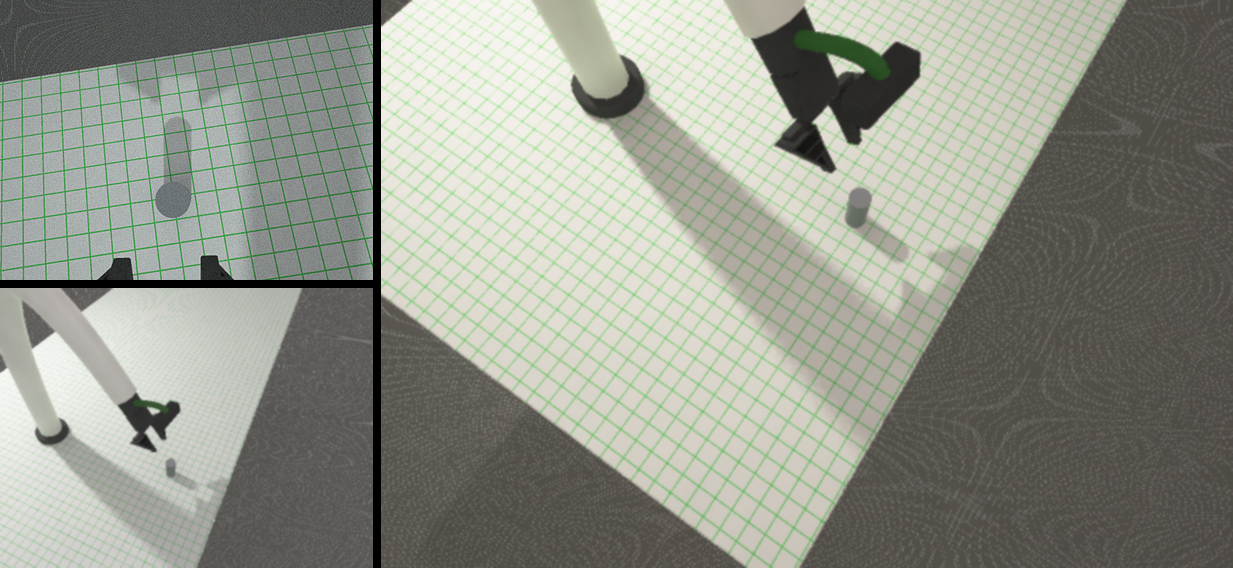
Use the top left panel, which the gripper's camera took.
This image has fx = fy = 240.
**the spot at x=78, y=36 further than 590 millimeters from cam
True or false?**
true

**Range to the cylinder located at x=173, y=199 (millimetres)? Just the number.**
178

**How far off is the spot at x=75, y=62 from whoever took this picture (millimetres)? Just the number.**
1310

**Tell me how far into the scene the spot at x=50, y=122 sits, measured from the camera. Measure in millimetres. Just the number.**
251

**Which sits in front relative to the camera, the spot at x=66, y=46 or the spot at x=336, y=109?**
spot at x=336, y=109

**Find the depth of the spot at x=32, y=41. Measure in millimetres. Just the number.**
1346

